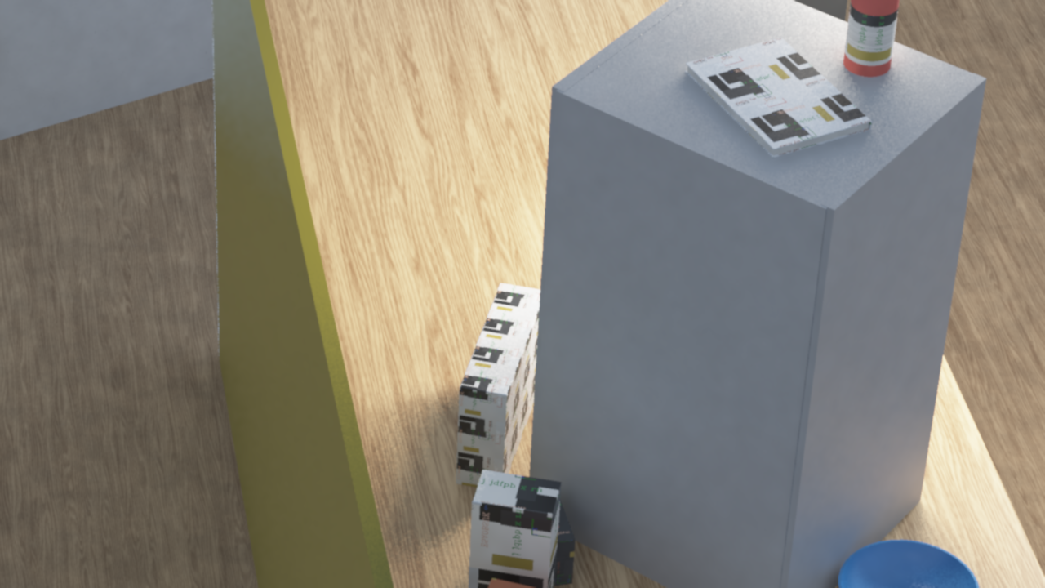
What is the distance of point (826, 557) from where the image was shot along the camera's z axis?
3.73m

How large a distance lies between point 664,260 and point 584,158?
0.14 meters

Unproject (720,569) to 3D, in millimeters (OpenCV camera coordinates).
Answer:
(229, 318, 3707)

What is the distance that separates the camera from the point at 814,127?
343.7 cm

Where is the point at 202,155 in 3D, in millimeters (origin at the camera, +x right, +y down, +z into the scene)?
(-591, -256, 5936)

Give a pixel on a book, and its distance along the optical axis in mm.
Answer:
(777, 97), 3480 mm

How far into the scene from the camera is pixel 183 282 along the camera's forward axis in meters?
5.63

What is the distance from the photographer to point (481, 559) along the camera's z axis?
3.68 meters

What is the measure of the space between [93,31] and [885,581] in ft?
8.50

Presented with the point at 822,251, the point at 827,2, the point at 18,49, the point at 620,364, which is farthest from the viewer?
the point at 18,49

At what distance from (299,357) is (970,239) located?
2.06 meters

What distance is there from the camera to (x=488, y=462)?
3.88m

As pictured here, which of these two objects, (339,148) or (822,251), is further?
(339,148)

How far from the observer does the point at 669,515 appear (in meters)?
3.71

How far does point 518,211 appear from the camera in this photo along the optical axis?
4366 millimetres

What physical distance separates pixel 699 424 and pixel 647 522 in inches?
7.33

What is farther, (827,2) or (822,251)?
(827,2)

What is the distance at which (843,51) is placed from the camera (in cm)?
357.9
